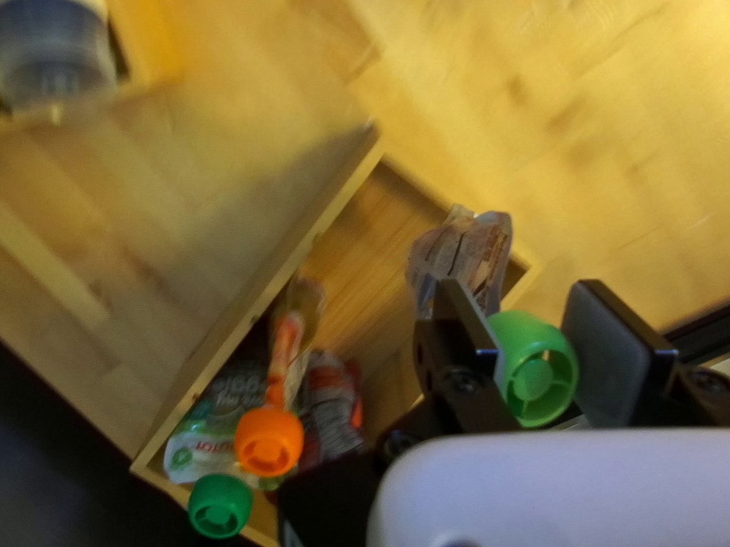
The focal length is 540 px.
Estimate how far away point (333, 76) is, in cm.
33.3
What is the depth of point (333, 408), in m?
0.35
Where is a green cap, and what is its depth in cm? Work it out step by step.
Pixel: (220, 500)
Endpoints: (189, 498), (248, 515)
Span in the image = √((248 - 189)² + (515 - 498)²) = 61 px
True span ≈ 3.1 cm
Distance from the camera = focal length · true span / span in the image = 540 · 3.1 / 61 = 27.4 cm
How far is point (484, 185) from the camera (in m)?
0.35
